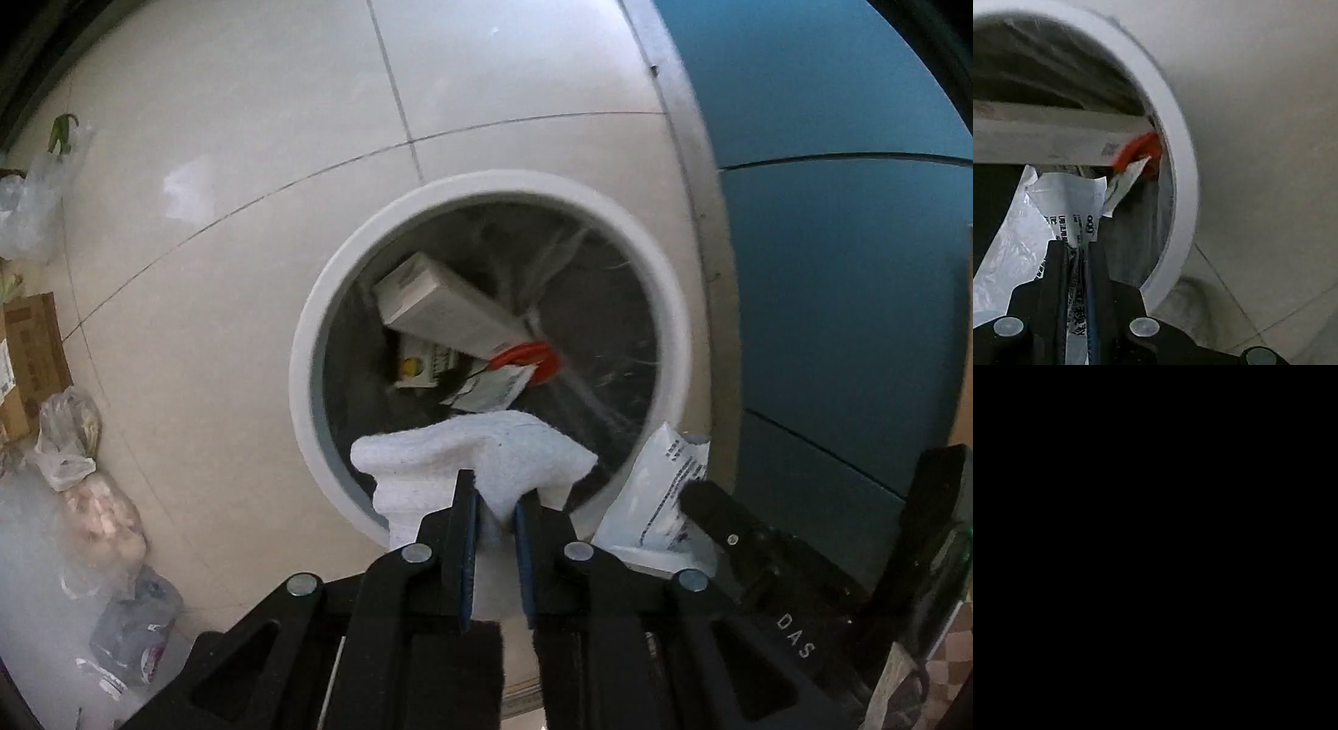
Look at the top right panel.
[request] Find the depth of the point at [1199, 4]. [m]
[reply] Approx. 0.400 meters
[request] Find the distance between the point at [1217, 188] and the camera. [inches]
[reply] Approx. 17.6 inches
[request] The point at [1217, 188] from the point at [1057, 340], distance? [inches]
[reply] Approx. 15.0 inches
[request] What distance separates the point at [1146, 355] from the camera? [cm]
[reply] Approx. 7.8 centimeters
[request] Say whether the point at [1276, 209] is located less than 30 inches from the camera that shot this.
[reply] Yes
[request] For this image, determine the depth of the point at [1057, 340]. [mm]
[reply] Approx. 80 millimeters
